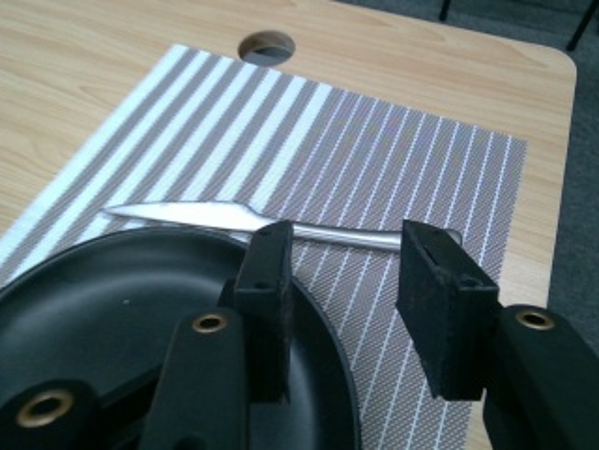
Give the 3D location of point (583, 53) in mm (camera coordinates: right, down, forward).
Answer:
(913, -552, 1271)

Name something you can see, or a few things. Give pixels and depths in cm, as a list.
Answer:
- black plate (103, 310): 23.3 cm
- striped placemat (337, 149): 29.3 cm
- silver knife (197, 214): 26.8 cm

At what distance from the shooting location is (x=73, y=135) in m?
0.313

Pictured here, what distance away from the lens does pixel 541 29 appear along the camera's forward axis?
1.339 m

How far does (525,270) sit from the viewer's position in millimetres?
240

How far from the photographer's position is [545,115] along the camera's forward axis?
30.1cm

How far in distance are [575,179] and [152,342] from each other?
1157 millimetres

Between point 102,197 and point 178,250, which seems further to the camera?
point 102,197

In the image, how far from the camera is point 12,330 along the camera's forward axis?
0.220 m

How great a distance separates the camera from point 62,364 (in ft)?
0.722

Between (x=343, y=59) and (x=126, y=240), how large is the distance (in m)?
0.229

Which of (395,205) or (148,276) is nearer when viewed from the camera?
(148,276)

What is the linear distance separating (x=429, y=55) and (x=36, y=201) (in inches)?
12.71

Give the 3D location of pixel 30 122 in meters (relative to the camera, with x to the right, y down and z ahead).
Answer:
(-0.210, -0.080, 0.322)

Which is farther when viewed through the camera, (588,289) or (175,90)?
(588,289)

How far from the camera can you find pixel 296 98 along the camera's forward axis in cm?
32.1

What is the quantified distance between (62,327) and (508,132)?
31.8cm

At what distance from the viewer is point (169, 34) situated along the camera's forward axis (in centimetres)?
37.0
